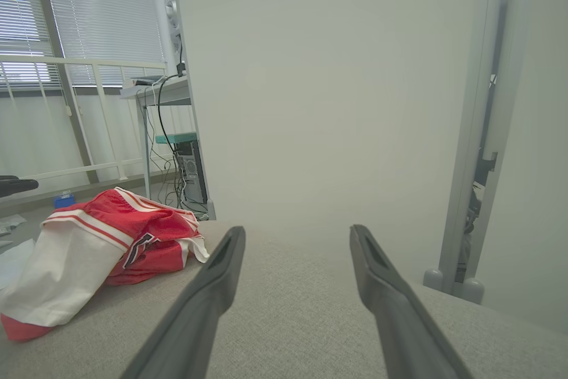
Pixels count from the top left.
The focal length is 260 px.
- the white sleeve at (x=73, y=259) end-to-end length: 10.8 cm
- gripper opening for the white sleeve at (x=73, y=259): 7.4 cm
